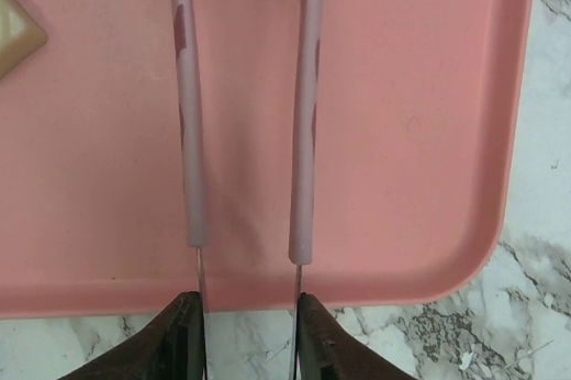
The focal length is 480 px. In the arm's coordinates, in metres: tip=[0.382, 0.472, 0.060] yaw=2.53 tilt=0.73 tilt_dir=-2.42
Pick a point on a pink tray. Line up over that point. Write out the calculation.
Pink tray: pixel (20, 175)
Spot straight below the gripper: (235, 275)
Gap right in the image ≈ -0.073 m
Gap up in the image ≈ 0.040 m
Image right, in the arm's axes = (cos(yaw), sin(yaw)) = (cos(2.53), sin(2.53)) = (-0.819, 0.574)
Image up, in the arm's axes = (-sin(yaw), cos(yaw)) = (-0.574, -0.819)
Move = gap right * image right + gap up * image up = -0.073 * (-0.819, 0.574) + 0.040 * (-0.574, -0.819) = (0.037, -0.075) m
Goal = tip + move = (0.382, 0.472) + (0.037, -0.075) = (0.419, 0.397) m
Distance to move = sqrt(0.037^2 + (-0.075)^2) = 0.084 m
Already lined up (within 0.02 m)? 0.084 >= 0.02, so no
